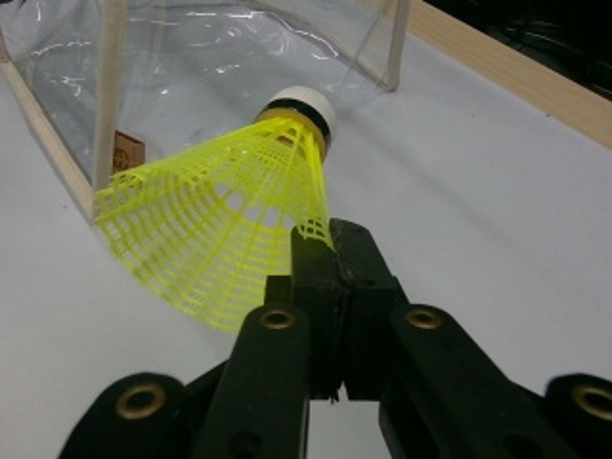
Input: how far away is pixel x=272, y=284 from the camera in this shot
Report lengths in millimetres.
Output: Roughly 89 mm
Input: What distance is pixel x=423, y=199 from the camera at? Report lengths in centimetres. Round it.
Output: Roughly 27 cm
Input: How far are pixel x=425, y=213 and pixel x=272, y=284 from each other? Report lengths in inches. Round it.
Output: Roughly 8 in
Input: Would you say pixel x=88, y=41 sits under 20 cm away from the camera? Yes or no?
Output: No
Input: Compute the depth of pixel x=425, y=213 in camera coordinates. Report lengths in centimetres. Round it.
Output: Roughly 26 cm
